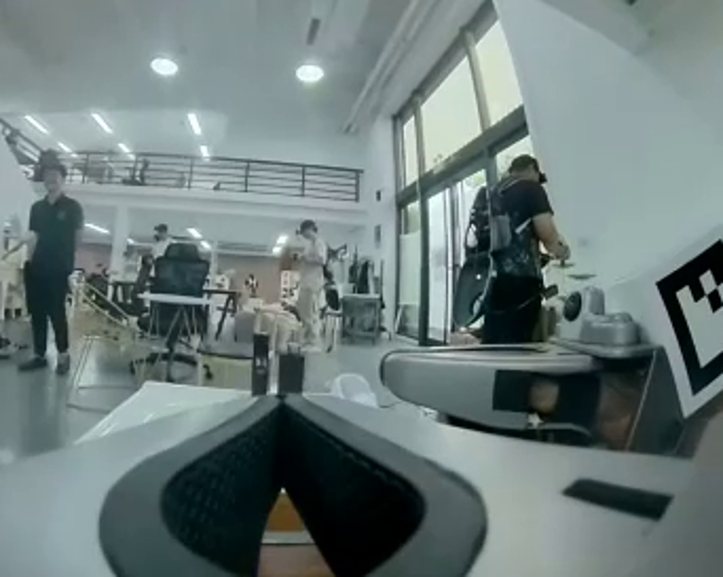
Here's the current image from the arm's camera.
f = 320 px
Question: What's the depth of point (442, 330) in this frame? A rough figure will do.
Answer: 4.6 m

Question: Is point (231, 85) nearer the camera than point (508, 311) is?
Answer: No

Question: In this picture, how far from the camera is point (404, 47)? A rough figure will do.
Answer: 4.3 m

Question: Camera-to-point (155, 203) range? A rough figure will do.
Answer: 5.2 m

